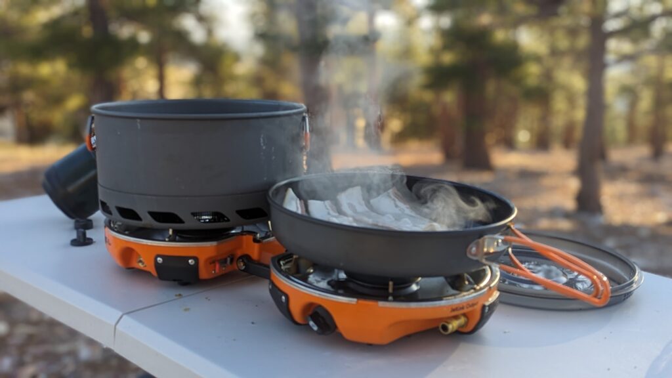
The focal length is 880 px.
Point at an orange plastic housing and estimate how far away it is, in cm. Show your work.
Pixel: (382, 314)
Edge pixels: (289, 309), (480, 317)
Apparent span = √((480 − 289)² + (317 − 309)²) = 191 px
Actual span ≈ 20.2 cm
Depth = focal length × actual span ÷ apparent span = 880 × 20.2 ÷ 191 = 93.1 cm
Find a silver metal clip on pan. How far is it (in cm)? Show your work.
Pixel: (487, 249)
Edge pixels: (467, 254), (510, 243)
Apparent span = √((510 − 467)² + (254 − 243)²) = 44 px
Actual span ≈ 4.5 cm
Depth = focal length × actual span ÷ apparent span = 880 × 4.5 ÷ 44 = 90.0 cm
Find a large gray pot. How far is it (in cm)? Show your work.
Pixel: (194, 159)
Edge pixels: (97, 169), (301, 149)
Apparent span = √((301 − 97)² + (169 − 149)²) = 205 px
Actual span ≈ 24.3 cm
Depth = focal length × actual span ÷ apparent span = 880 × 24.3 ÷ 205 = 104.3 cm
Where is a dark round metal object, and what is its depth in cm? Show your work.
Pixel: (379, 241)
Edge pixels: (272, 218), (502, 231)
Apparent span = √((502 − 272)² + (231 − 218)²) = 230 px
Actual span ≈ 23.4 cm
Depth = focal length × actual span ÷ apparent span = 880 × 23.4 ÷ 230 = 89.5 cm
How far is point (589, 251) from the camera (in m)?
1.231
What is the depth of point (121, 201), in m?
1.054
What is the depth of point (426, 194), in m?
1.098
